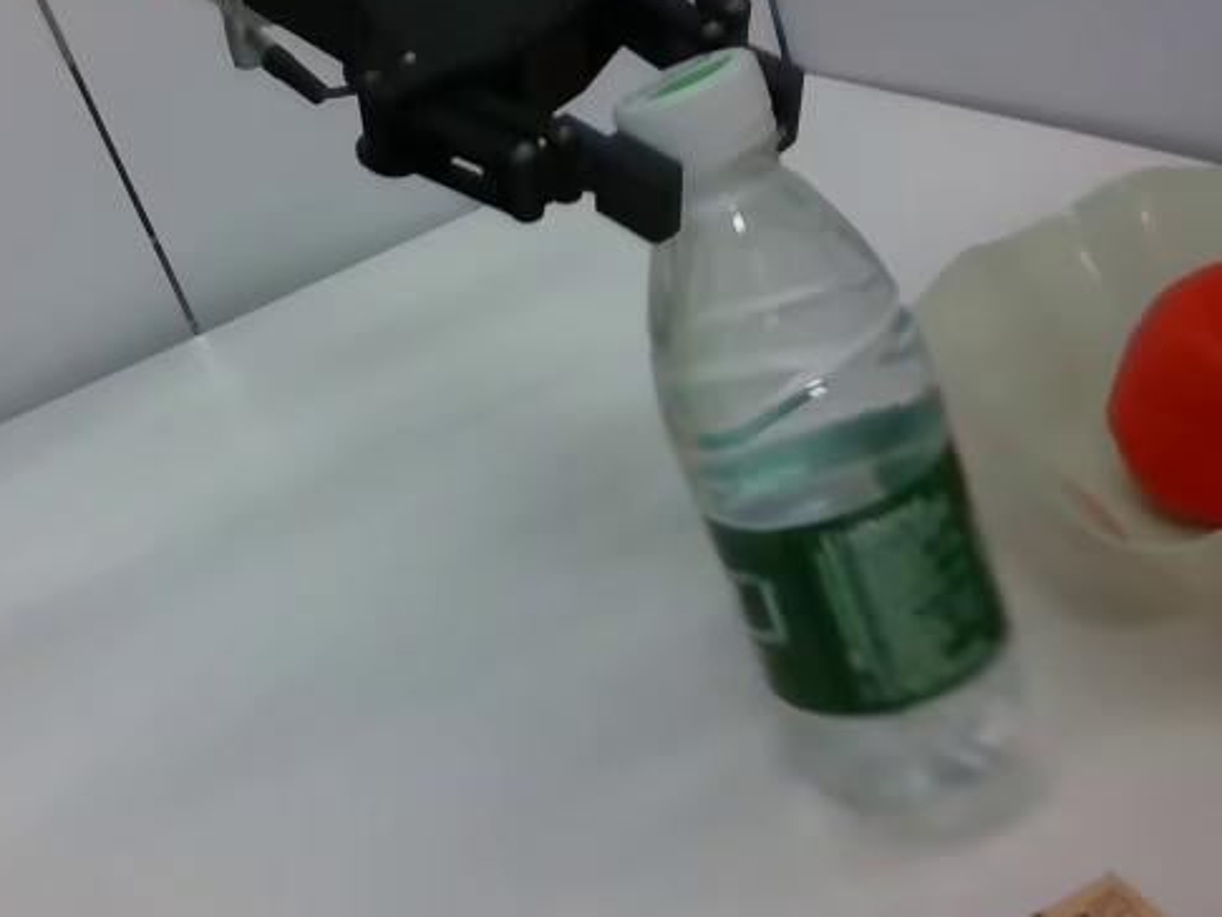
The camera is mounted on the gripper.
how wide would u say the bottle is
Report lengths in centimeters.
around 6 centimeters

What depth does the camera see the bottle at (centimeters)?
around 33 centimeters

